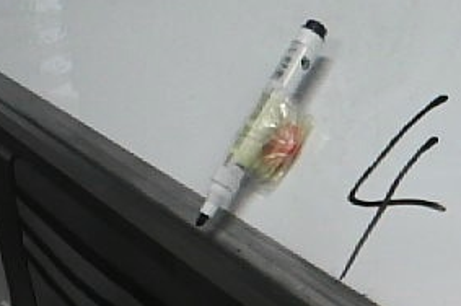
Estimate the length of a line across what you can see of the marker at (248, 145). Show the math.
Real span ≈ 12.8 cm
Edge pixels: (201, 225), (320, 23)
Span in pixels = √((320 − 201)² + (225 − 23)²) = 234 px
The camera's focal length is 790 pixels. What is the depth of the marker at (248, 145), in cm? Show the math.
Depth = focal length × real span ÷ span in pixels = 790 × 12.8 ÷ 234 = 43.2 cm
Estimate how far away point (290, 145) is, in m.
0.432
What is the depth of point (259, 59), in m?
0.489
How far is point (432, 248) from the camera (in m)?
0.365
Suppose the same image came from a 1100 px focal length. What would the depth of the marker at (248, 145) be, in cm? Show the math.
Depth = focal length × real span ÷ span in pixels = 1100 × 12.8 ÷ 234 = 60.2 cm
